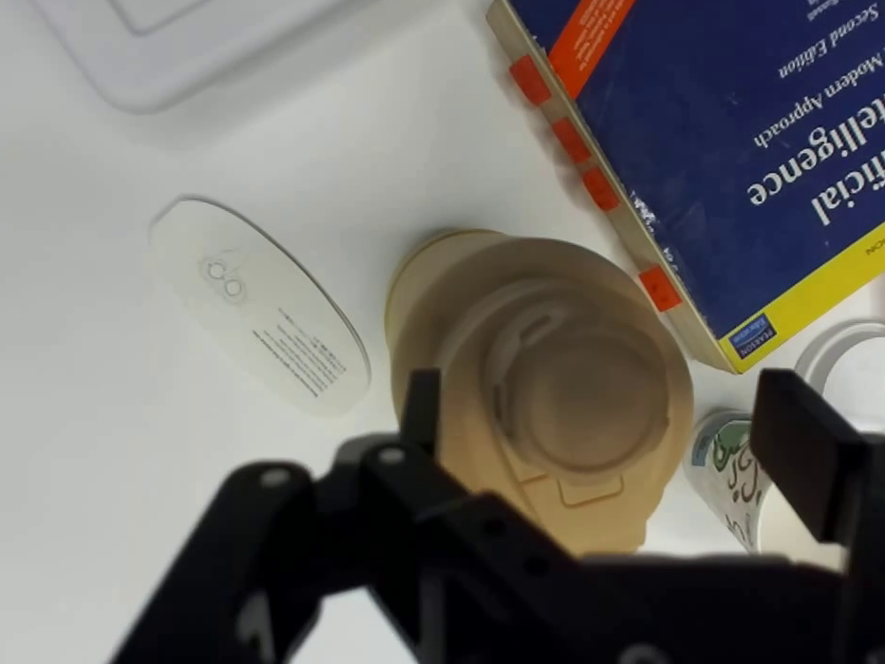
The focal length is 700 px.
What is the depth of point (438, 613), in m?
0.101
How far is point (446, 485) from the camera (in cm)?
10.9
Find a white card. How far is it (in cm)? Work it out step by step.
Pixel: (253, 296)
Opposite edges: (166, 212), (356, 402)
Size in pixels = √((356 − 166)² + (402 − 212)²) = 269 px
Real size ≈ 15.0 cm
Distance = focal length × real size ÷ size in pixels = 700 × 15.0 ÷ 269 = 39.0 cm
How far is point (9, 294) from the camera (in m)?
0.383
